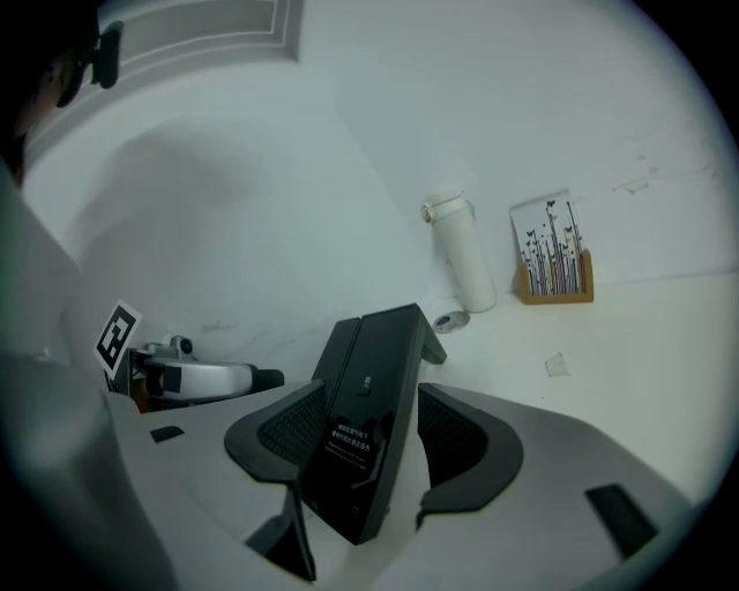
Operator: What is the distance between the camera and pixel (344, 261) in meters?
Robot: about 0.296 metres
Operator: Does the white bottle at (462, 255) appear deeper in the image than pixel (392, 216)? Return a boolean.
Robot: false
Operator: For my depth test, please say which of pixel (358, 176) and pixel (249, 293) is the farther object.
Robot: pixel (358, 176)
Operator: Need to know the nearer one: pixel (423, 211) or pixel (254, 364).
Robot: pixel (254, 364)
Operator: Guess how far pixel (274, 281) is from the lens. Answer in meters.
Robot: about 0.234 metres
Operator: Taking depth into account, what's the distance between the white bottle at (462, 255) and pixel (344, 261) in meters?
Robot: about 0.191 metres
